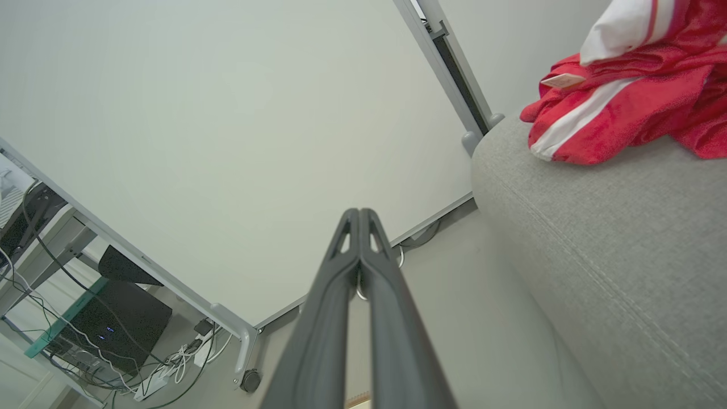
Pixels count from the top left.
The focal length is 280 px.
[INFO] deeper object, point column 237, row 339 vs the small pale tag at column 559, row 80: point column 237, row 339
[INFO] point column 471, row 120 z distance from camera: 711 millimeters
[INFO] point column 108, row 73 depth from viewpoint: 605 millimeters
[INFO] lens-to-point column 312, row 211 distance: 799 millimeters
[INFO] closer to camera (point column 307, row 233 vs point column 126, row 276): point column 307, row 233
[INFO] distance camera to point column 195, row 375: 1160 millimeters
